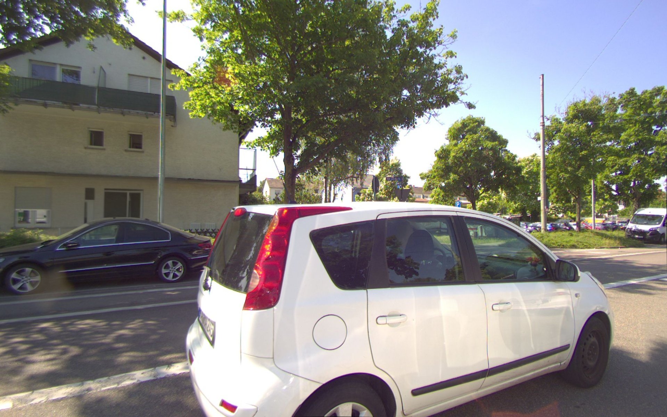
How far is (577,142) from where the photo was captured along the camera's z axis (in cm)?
2393

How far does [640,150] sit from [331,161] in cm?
2736

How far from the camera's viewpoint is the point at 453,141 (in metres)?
27.0

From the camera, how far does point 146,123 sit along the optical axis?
16780 mm

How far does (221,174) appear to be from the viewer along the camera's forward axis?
18.1 m

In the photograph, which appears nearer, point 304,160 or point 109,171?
point 304,160

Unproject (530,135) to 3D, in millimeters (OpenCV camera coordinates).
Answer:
(14492, -5369, 25426)

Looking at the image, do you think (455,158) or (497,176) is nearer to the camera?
(455,158)

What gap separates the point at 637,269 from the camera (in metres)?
9.64

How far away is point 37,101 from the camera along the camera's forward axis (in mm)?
14151

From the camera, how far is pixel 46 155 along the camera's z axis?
15284 millimetres

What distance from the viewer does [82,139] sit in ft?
51.9

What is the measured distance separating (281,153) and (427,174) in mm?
18908

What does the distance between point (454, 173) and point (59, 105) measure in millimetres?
24725

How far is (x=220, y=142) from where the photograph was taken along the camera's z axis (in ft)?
59.5

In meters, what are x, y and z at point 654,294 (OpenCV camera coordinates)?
(6.18, 1.56, 6.64)

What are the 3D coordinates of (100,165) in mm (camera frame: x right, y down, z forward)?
(-11050, -2046, 16058)

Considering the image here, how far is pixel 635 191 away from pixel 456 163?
16.0 meters

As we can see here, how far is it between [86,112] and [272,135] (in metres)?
8.77

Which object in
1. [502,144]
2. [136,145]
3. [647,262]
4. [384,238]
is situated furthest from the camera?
[502,144]

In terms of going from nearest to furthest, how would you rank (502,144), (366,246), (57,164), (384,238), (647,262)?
(384,238)
(366,246)
(647,262)
(57,164)
(502,144)

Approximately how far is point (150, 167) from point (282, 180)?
316 inches

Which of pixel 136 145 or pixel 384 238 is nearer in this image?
pixel 384 238
